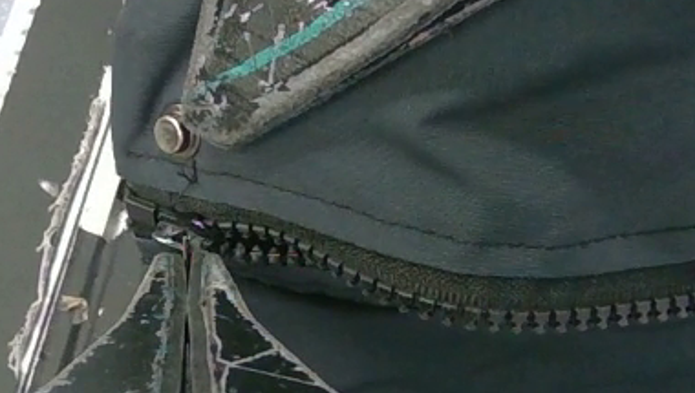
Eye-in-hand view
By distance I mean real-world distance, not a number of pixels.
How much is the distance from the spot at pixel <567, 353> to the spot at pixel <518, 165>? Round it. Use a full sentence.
From the spot at pixel <567, 353> to the spot at pixel <518, 165> it is 4 inches.
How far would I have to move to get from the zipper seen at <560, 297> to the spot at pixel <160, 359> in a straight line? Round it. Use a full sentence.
The Euclidean distance from the zipper seen at <560, 297> to the spot at pixel <160, 359> measures 3 inches.
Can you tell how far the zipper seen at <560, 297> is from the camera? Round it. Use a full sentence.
The distance between the lens and the zipper seen at <560, 297> is 5 inches.
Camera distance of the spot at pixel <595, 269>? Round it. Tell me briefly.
The spot at pixel <595, 269> sits 5 inches from the camera.
